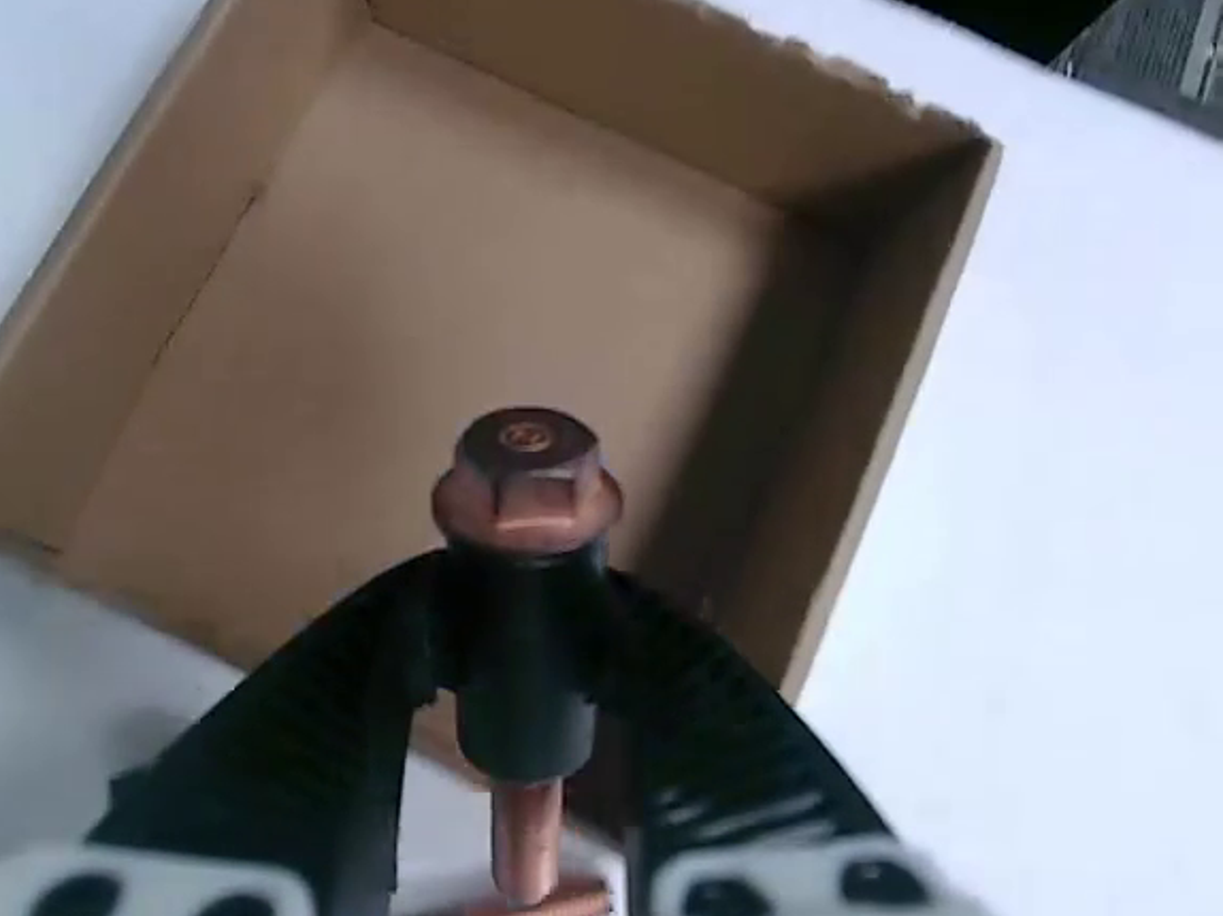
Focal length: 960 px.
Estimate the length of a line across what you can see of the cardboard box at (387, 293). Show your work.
Physical size ≈ 15.9 cm
Opposite edges: (104, 164), (869, 515)
Apparent size = sqrt((869 - 104)^2 + (515 - 164)^2) = 842 px
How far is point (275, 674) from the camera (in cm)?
10.7
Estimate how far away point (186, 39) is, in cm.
19.5
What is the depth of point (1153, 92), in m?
1.105
